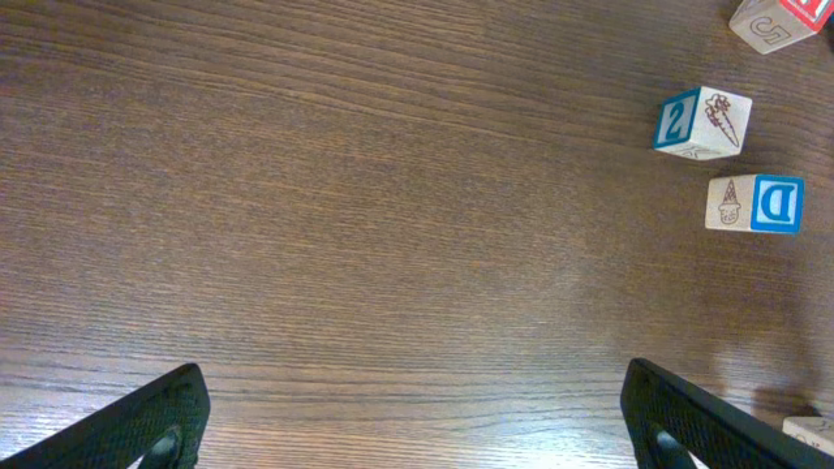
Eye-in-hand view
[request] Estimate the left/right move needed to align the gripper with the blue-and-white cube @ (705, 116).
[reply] Estimate: 5.9in to the right.
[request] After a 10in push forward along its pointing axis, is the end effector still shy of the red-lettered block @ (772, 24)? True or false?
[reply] false
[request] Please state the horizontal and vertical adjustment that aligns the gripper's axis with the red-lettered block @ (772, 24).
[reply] You'd move 7.7in to the right and 3.0in up.
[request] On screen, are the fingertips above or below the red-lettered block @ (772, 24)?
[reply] In the picture, the fingertips are below the red-lettered block @ (772, 24).
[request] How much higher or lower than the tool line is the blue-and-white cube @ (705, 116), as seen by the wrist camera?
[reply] That's 1.3in up, gripper frame.
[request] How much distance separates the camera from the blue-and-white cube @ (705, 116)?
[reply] About 8.6in.
